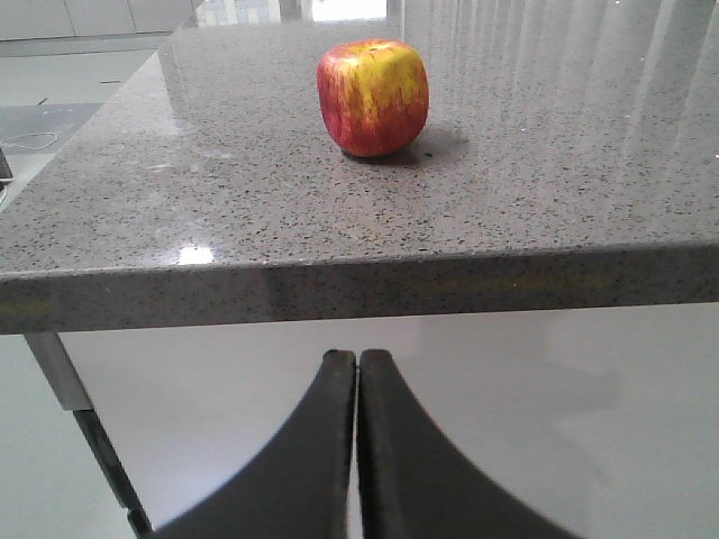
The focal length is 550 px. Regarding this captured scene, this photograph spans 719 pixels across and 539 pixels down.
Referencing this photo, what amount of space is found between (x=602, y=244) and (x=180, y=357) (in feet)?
0.776

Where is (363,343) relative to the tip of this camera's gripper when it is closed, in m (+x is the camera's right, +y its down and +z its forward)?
(0.003, 0.022, 0.193)

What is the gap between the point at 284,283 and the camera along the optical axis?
0.286m

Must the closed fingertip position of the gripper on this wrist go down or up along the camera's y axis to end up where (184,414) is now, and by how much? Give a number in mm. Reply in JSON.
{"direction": "down", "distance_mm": 73}

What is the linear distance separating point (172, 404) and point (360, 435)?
0.892 feet

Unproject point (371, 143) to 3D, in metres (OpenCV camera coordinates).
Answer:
(0.008, -0.069, 0.349)

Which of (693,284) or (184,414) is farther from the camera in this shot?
(184,414)

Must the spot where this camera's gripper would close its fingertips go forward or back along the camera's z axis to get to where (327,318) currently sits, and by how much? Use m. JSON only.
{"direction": "forward", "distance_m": 0.178}

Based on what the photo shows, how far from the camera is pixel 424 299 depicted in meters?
0.293

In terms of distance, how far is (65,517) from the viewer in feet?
3.528

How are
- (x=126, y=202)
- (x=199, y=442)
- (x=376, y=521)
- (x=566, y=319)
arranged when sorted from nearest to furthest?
1. (x=376, y=521)
2. (x=566, y=319)
3. (x=126, y=202)
4. (x=199, y=442)

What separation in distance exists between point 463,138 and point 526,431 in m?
0.202

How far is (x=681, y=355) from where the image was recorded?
0.315 metres

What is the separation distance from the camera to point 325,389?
0.097 meters

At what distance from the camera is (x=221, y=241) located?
294mm

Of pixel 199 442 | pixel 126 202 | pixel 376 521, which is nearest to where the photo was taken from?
pixel 376 521

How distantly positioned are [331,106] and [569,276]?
0.176m

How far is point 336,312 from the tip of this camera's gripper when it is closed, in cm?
17.7

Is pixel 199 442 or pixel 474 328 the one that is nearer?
pixel 474 328

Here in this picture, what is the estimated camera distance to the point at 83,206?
0.333m

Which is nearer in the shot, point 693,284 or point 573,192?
point 693,284

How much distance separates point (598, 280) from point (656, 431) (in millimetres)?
142

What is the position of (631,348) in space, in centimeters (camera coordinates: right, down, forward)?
(15.3, 5.4, 31.2)

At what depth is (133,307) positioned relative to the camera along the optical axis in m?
0.291

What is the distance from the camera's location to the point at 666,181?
325 mm

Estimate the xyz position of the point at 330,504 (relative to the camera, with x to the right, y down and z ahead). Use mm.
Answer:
(-3, 30, 65)

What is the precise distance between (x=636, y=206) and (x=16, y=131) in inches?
121.74
